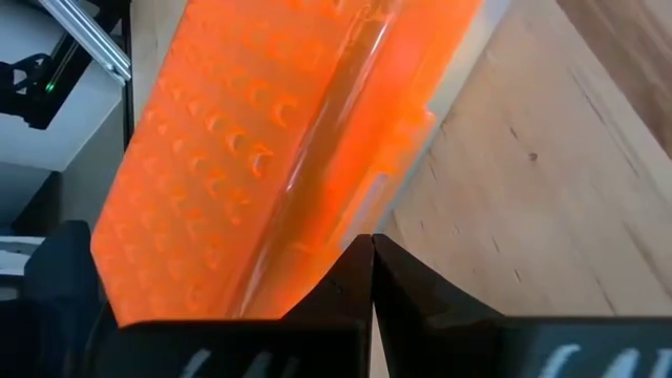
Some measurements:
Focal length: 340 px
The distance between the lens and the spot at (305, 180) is 11.4cm.
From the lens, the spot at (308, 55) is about 11.5cm away.
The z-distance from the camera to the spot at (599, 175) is 10.5cm.
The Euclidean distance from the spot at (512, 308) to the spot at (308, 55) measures 11.0cm.
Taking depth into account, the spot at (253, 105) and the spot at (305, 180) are 3.8cm apart.
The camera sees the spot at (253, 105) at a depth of 12.8cm.
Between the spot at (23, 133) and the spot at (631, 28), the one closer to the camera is the spot at (631, 28).
